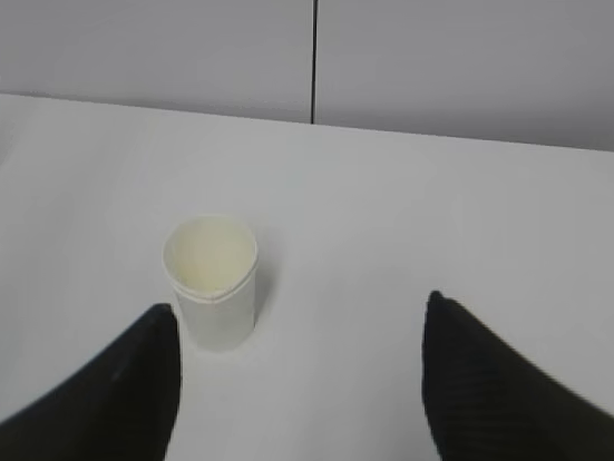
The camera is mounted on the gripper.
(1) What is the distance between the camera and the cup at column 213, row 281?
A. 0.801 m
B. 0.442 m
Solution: B. 0.442 m
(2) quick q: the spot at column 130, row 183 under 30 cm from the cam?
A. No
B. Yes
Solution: A. No
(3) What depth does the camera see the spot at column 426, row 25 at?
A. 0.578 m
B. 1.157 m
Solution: A. 0.578 m
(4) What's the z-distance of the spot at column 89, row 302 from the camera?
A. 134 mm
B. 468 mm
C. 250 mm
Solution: B. 468 mm
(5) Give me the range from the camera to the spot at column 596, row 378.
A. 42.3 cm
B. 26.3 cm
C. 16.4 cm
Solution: A. 42.3 cm
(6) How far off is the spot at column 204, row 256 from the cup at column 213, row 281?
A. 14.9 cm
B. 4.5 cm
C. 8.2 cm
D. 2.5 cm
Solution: D. 2.5 cm
